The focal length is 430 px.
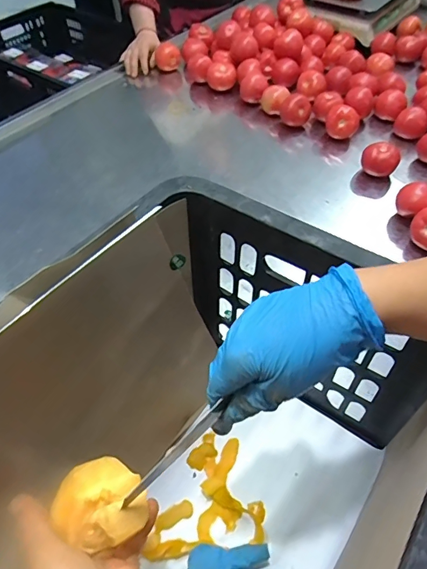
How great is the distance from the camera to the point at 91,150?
2.995ft

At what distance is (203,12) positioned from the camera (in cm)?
126.1

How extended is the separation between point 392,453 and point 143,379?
0.822 ft

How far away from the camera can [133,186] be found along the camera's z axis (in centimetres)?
83.1

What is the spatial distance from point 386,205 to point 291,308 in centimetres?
61.1

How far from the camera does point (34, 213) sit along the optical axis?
0.793 m

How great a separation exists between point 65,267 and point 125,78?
0.919 metres

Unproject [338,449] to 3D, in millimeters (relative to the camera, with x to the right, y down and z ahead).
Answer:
(147, 194, 497)

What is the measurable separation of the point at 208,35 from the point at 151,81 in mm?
189

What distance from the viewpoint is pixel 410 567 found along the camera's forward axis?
216 mm

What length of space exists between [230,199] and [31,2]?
194.6 centimetres

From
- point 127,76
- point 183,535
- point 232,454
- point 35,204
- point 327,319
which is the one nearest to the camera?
point 327,319

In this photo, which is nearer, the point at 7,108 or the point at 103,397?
the point at 103,397

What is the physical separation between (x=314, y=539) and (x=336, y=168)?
2.298 ft

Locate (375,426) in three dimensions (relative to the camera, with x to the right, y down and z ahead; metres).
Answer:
(0.191, 0.167, 0.498)

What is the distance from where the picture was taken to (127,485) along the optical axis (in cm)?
32.5

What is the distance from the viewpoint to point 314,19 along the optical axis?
108.5 centimetres

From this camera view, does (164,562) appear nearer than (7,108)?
Yes

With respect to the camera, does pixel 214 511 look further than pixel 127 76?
No

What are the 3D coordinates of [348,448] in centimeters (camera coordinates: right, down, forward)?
(15.8, 19.3, 49.6)

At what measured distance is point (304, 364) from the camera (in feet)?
0.871

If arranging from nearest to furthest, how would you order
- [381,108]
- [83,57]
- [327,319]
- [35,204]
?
[327,319], [35,204], [381,108], [83,57]

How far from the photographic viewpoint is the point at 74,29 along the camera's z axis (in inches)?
59.67
